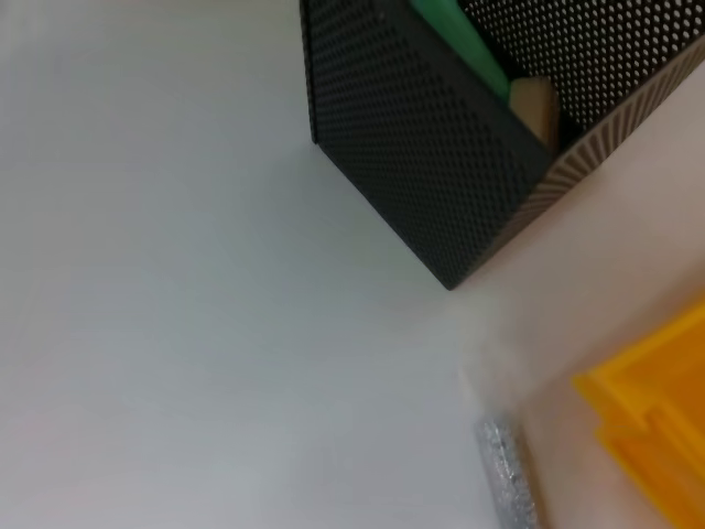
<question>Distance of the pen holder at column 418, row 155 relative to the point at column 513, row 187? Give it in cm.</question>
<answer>3.6 cm</answer>
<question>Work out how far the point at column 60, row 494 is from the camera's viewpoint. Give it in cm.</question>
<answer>19.8 cm</answer>
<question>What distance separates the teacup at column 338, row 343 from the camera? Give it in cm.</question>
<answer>Teacup not visible</answer>
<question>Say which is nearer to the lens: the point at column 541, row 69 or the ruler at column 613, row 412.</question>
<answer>Not in the image</answer>
